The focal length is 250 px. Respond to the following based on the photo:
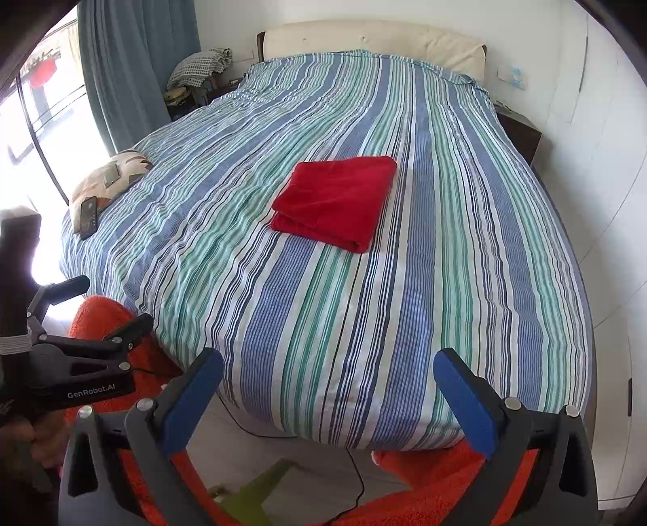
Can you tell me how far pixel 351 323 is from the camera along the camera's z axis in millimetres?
326

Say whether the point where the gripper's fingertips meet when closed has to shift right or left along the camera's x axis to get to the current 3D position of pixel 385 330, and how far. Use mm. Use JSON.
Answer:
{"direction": "right", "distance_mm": 78}

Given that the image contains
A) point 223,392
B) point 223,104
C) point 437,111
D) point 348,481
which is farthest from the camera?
point 223,104

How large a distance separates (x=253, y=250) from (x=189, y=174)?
41.8cm

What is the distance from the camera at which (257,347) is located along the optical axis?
0.323 m

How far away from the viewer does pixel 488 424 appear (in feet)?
0.209

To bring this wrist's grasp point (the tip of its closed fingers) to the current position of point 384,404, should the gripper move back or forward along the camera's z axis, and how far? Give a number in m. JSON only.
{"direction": "forward", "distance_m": 0.147}

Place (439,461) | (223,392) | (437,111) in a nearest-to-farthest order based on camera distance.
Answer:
1. (439,461)
2. (223,392)
3. (437,111)

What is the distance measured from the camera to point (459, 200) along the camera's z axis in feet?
1.517

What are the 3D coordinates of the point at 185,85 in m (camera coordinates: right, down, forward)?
(-1.274, -1.748, 1.481)

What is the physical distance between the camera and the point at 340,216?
39.8 cm

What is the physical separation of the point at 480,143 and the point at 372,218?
62.0cm

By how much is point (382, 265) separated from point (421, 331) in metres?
0.119

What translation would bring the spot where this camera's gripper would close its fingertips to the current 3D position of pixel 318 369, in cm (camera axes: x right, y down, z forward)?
(-1.0, 7.9, 17.3)

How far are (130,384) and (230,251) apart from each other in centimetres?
33.4

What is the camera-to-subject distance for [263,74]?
1303 millimetres

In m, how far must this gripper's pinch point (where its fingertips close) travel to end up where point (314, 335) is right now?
0.198

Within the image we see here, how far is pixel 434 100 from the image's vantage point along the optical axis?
93.6 centimetres

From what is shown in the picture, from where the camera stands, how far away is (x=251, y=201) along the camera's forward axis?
1.624 ft

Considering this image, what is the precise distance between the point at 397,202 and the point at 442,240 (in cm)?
11.9

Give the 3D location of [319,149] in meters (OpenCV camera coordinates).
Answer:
(-0.017, -0.348, 0.609)

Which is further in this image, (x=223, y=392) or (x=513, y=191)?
(x=513, y=191)

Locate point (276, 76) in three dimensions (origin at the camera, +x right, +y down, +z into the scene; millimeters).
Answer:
(-323, -1340, 1229)

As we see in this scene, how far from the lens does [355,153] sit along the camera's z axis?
582 mm

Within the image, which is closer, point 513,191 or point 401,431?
point 401,431

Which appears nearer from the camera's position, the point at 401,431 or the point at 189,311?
the point at 401,431

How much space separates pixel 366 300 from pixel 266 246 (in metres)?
0.192
